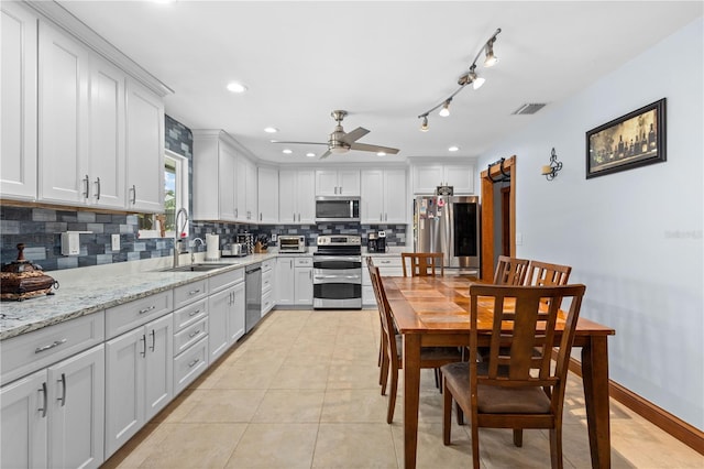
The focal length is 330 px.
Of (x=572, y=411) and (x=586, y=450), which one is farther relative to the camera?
(x=572, y=411)

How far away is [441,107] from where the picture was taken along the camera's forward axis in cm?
302

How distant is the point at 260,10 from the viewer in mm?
1743

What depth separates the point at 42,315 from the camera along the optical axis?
4.23ft

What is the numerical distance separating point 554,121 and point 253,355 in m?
3.63

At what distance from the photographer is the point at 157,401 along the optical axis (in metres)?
2.01

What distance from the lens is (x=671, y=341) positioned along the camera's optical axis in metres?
1.99

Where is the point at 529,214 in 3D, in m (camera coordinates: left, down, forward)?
(-1.93, -0.22, 3.60)

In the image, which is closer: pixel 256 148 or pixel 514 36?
pixel 514 36

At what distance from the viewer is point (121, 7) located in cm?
171

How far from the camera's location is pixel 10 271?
1.54 m

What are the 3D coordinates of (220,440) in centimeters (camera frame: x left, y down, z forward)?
(75, 118, 189)

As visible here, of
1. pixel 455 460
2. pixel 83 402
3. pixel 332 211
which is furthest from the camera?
pixel 332 211

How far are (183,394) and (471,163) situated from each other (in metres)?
4.70

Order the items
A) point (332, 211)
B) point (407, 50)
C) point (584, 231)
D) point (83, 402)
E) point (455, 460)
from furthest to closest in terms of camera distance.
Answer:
point (332, 211), point (584, 231), point (407, 50), point (455, 460), point (83, 402)

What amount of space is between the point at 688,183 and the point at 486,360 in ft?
5.03

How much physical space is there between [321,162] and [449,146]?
6.41 feet

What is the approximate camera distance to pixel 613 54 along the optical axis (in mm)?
2189

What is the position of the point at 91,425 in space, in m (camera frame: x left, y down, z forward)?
(1.17, 0.86, 1.49)

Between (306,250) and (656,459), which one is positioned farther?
(306,250)

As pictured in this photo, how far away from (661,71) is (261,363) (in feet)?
11.9

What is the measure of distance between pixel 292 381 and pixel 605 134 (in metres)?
3.05

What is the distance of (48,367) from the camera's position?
1.28 metres
